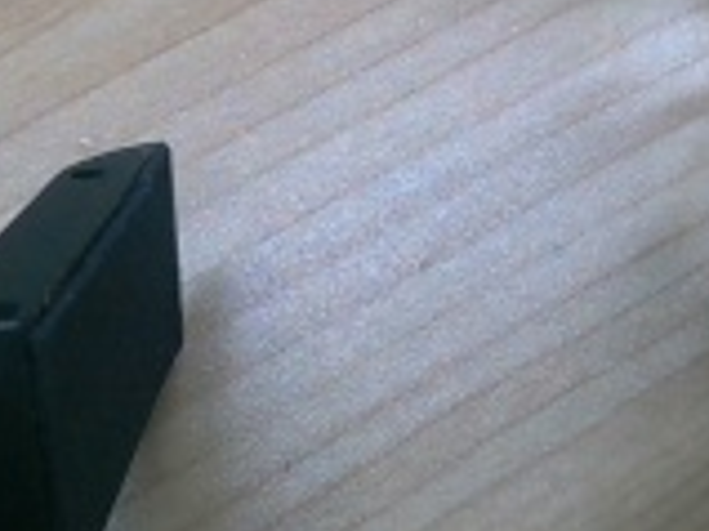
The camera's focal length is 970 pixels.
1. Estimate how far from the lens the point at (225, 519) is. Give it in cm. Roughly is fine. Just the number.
10
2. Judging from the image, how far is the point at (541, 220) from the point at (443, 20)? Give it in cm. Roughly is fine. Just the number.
3
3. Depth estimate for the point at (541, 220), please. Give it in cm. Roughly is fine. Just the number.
11
